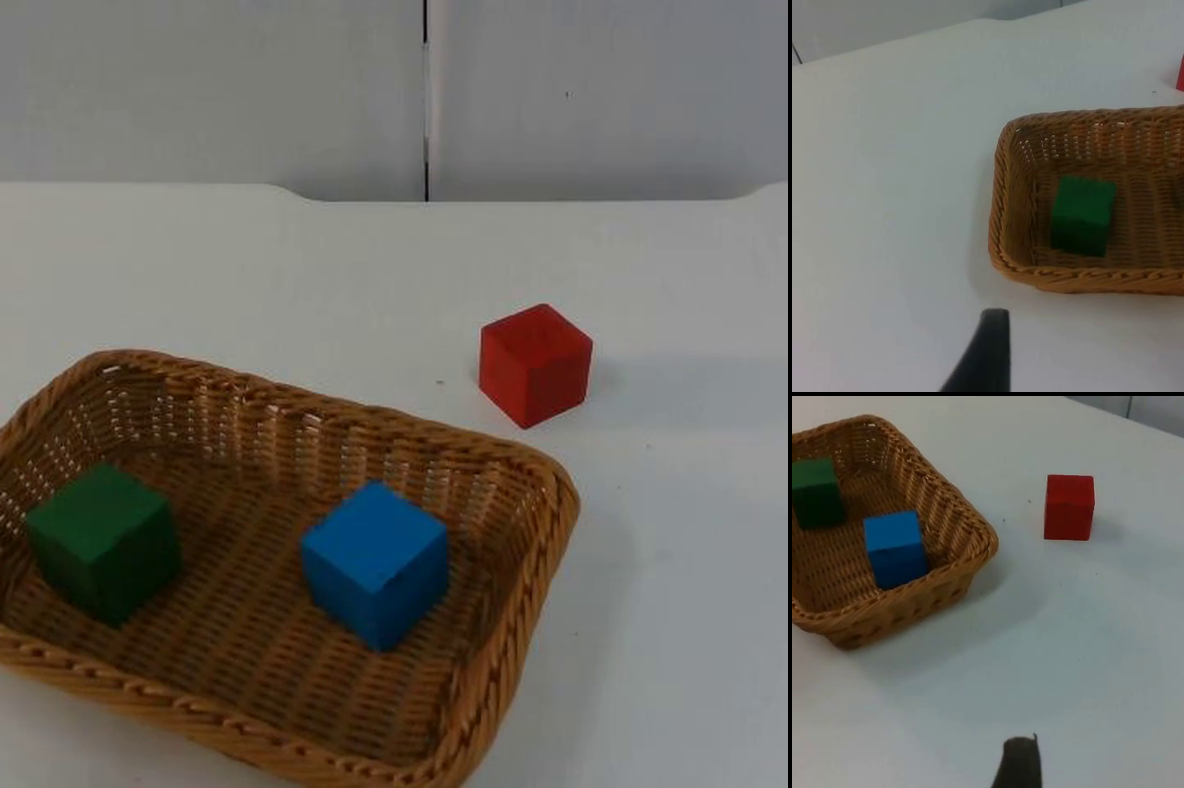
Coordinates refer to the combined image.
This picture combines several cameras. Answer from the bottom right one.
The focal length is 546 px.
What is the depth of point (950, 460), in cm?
69.1
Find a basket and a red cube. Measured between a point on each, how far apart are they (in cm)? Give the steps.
Basket: at (975, 540), depth ~ 50.8 cm
Red cube: at (1068, 506), depth ~ 55.6 cm
Difference in the image plane ~ 10.2 cm
Depth difference = 55.6 - 50.8 = 4.8 cm
Distance = sqrt(difference in the image plane**2 + depth difference**2) = sqrt(10.2**2 + 4.8**2) = 11.3 cm
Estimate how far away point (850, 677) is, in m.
0.473
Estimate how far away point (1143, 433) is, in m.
0.730
